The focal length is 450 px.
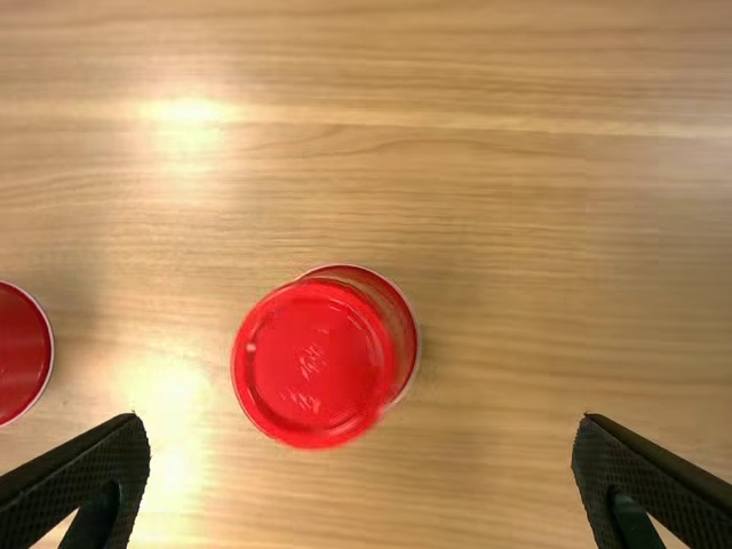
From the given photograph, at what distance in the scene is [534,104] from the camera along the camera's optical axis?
0.924ft

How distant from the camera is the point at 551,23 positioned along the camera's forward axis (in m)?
0.285

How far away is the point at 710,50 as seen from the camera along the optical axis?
278 millimetres

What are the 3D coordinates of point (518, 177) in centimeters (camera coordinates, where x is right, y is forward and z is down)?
(10.1, 27.9, -6.2)

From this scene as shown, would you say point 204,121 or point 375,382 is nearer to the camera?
point 375,382

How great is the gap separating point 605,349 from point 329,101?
9.17 inches

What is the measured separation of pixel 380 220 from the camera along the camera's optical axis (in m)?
0.281

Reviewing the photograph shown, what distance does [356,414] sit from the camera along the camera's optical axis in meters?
0.162

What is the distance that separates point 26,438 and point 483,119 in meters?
0.358

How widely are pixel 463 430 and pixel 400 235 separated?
0.126 m

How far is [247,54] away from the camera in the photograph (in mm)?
294

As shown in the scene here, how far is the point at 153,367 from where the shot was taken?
0.924ft

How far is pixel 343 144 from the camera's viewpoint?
0.940 ft

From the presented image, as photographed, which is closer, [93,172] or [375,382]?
[375,382]

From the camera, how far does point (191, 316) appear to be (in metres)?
0.283

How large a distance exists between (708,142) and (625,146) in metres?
0.051

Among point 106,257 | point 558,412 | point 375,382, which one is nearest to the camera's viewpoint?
point 375,382

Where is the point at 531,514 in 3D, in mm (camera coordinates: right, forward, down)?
(103, 263, 142)

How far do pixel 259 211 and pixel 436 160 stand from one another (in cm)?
11.8

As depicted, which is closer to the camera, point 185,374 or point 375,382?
point 375,382

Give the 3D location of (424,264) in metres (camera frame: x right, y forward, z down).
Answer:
(0.041, 0.278, -0.007)

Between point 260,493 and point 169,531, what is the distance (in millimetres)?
62

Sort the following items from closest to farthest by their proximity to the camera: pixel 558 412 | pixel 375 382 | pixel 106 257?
pixel 375 382
pixel 558 412
pixel 106 257
